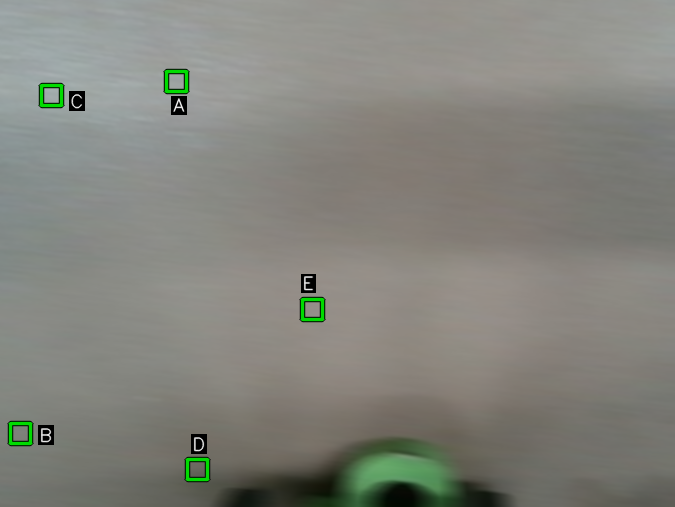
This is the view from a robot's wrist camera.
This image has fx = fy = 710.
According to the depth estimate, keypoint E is 149mm from the camera.
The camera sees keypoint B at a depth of 162mm.
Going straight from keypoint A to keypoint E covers 53mm.
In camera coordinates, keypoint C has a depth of 147mm.
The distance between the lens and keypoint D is 159mm.
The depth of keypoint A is 144mm.
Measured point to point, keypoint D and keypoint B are 40mm apart.
